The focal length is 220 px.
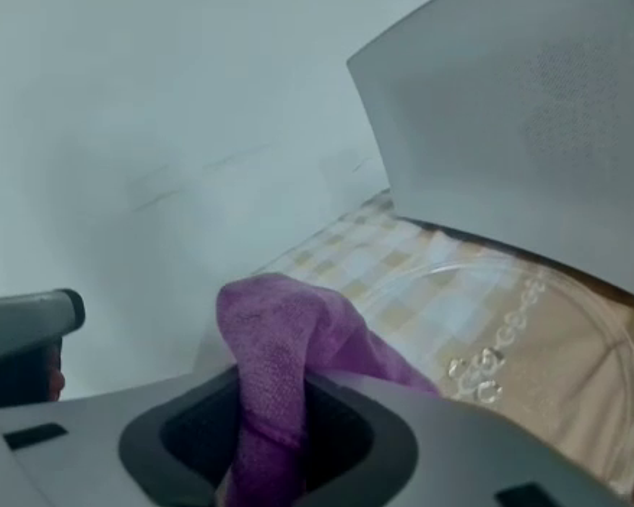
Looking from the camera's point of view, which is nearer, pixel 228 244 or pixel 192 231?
pixel 192 231

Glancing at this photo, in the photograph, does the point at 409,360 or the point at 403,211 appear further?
the point at 403,211

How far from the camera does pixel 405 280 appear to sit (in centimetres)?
24.7

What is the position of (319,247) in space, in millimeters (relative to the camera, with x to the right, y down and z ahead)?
(6, -11, 400)

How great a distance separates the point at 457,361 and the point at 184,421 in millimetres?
181

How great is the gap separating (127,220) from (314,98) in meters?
0.54

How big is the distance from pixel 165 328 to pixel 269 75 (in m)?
0.68

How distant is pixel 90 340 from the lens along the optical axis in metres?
0.35

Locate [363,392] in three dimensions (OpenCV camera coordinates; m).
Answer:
(0.019, 0.051, 0.073)

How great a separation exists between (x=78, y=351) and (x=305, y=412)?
2.251ft

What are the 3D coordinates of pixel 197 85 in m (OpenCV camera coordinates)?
(-0.245, -0.377, 0.364)

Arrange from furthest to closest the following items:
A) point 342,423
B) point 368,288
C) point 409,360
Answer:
point 368,288 → point 409,360 → point 342,423

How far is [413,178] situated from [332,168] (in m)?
0.32

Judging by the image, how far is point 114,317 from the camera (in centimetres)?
37.4

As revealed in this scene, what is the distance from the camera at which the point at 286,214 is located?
0.54m

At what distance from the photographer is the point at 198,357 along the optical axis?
49.9 cm

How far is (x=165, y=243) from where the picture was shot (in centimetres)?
41.1

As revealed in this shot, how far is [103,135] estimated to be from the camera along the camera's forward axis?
288 millimetres

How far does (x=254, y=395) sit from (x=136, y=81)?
23.37 inches

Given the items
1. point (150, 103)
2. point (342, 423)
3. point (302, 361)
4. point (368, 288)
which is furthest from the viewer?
point (150, 103)

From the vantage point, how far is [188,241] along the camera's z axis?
0.44 metres

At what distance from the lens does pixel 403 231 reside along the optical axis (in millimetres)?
336

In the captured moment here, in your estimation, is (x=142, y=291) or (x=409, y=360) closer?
(x=409, y=360)
